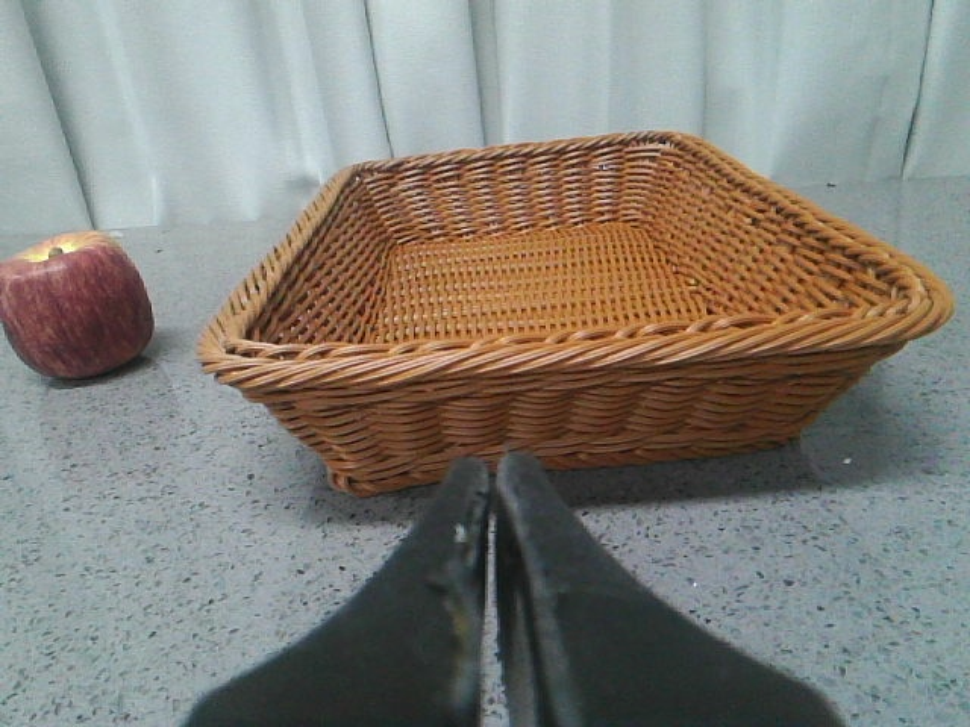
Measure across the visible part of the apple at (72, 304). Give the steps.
Actual span ≈ 7.4 cm
Endpoints: (42, 241), (106, 373)
Span in pixels = √((106 - 42)² + (373 - 241)²) = 147 px
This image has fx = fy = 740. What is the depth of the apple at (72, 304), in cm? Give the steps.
Distance from the camera = focal length × actual span / span in pixels = 740 × 7.4 / 147 = 37.3 cm
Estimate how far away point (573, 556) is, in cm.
8.2
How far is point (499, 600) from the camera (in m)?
0.096
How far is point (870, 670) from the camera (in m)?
0.188
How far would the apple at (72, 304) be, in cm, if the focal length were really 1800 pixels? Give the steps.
Distance from the camera = focal length × actual span / span in pixels = 1800 × 7.4 / 147 = 90.6 cm
